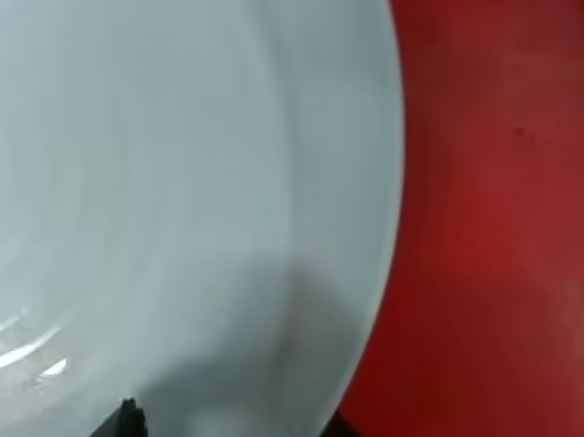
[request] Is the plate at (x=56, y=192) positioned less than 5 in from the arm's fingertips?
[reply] yes
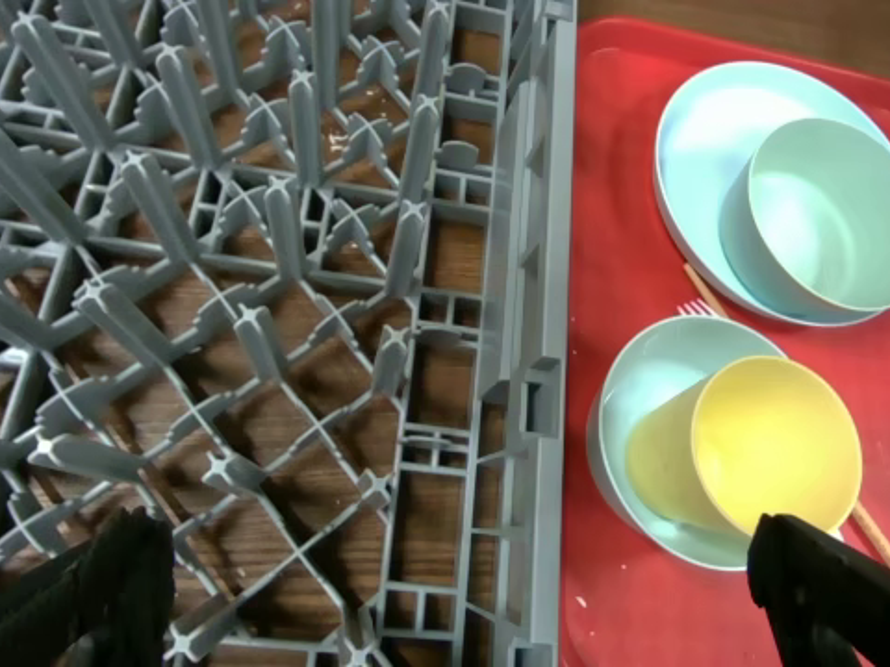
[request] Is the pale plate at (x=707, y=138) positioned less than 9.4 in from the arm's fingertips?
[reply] no
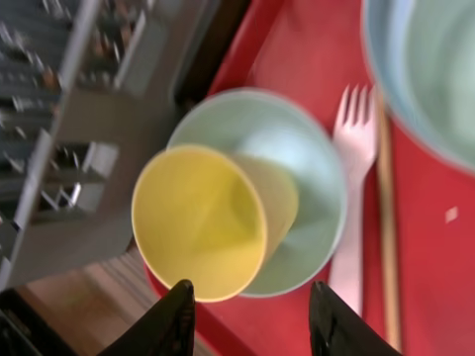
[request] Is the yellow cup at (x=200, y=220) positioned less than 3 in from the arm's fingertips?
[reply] no
